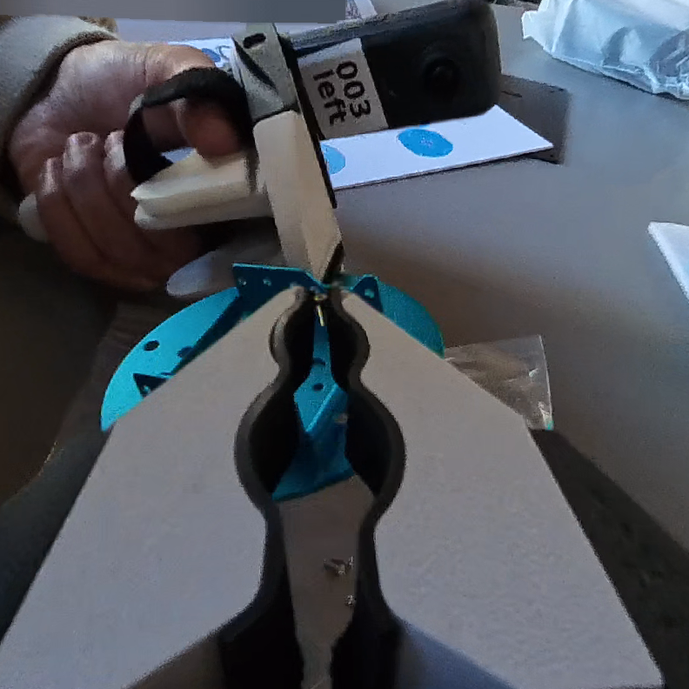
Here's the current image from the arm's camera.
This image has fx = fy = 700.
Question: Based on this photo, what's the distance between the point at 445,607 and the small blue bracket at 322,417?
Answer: Somewhere around 0.073 m.

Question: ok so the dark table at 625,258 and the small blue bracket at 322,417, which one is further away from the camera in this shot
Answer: The dark table.

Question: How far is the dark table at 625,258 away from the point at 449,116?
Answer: I'd say 0.145 m.

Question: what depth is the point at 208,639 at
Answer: Close to 0.067 m.

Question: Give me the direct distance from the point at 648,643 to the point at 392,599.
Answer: Just about 0.025 m.

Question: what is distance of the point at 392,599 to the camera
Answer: I'd estimate 0.072 m.

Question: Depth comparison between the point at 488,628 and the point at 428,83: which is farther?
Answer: The point at 428,83 is further.

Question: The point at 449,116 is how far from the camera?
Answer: Roughly 0.302 m.

